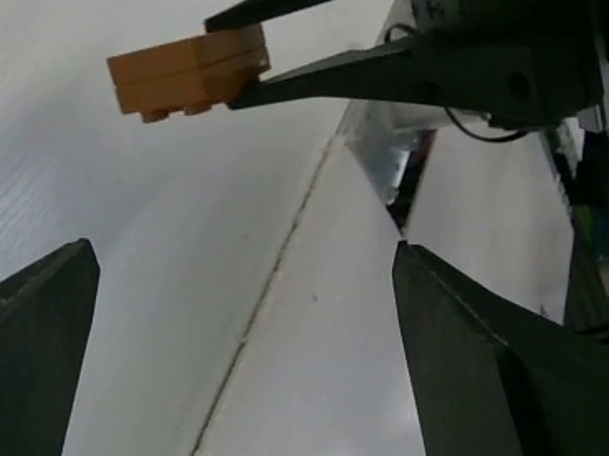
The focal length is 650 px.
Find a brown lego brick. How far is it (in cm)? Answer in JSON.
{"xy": [196, 52], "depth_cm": 19.9}
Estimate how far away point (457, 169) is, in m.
0.682
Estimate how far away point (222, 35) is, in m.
0.212
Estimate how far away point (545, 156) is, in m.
0.969
